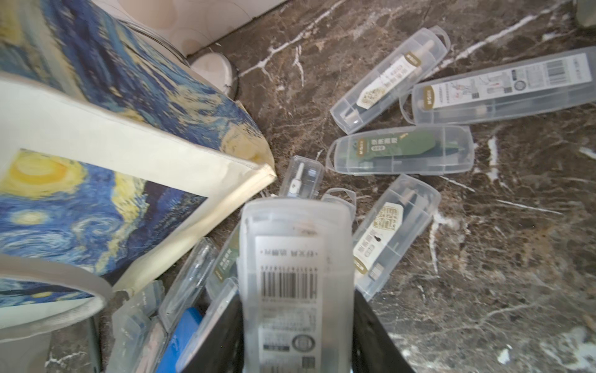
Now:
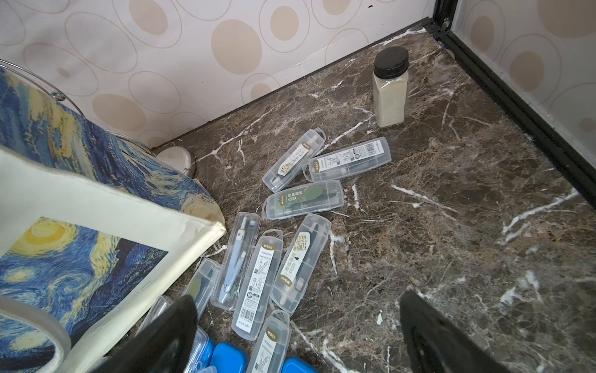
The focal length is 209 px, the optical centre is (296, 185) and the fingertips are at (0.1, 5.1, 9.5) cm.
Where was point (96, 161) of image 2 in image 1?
[79, 60]
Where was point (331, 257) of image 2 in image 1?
[431, 246]
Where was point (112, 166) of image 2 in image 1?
[110, 72]
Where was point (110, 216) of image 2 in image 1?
[124, 153]
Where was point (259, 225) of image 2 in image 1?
[321, 178]
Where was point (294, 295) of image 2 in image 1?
[366, 283]
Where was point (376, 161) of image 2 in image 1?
[564, 98]
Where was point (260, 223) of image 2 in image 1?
[322, 175]
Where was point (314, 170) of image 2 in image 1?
[424, 104]
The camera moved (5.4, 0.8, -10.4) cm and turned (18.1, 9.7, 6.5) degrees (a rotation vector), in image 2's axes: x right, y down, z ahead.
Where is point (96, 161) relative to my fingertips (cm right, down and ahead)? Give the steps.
Match in image 1: (79, 60)
Lens distortion: small
Corrected for the turn = (79, 60) rotated by (-18.1, -9.7, -6.5) degrees = (14, 149)
Parallax in x = 14 - 96 = -82 px
Pixels from centre = 14 - 296 = -282 px
Depth = (focal length × move right - pixels from centre × move ahead) / parallax = (209 × 5.4 - (-282) × (-10.4)) / (-82) = (1128.6 - 2932.8) / (-82) = -1804.2 / (-82) = 22.0 cm
Right of the camera ≈ -21.2 cm
Down from the camera ≈ -2.3 cm
From the fingertips = (right, down, depth) - fingertips = (-21.2, -2.3, 22.0) - (0.1, 5.1, 9.5) = (-21.3, -7.4, 12.5) cm
Is that point where the fingertips would close? no
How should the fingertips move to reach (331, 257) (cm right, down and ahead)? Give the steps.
Match in image 1: (431, 246)
Lens distortion: small
Corrected for the turn = (431, 246) rotated by (-18.1, -9.7, -6.5) degrees = (409, 301)
Parallax in x = 409 - 331 = 78 px
Pixels from centre = 409 - 296 = 113 px
Depth = (focal length × move right - pixels from centre × move ahead) / parallax = (209 × 5.4 - 113 × (-10.4)) / 78 = (1128.6 - (-1175.2)) / 78 = 2303.8 / 78 = 29.5 cm
Right of the camera ≈ 5.0 cm
Down from the camera ≈ 9.5 cm
From the fingertips = (right, down, depth) - fingertips = (5.0, 9.5, 29.5) - (0.1, 5.1, 9.5) = (4.9, 4.4, 20.0) cm
Is that point where the fingertips would close? no
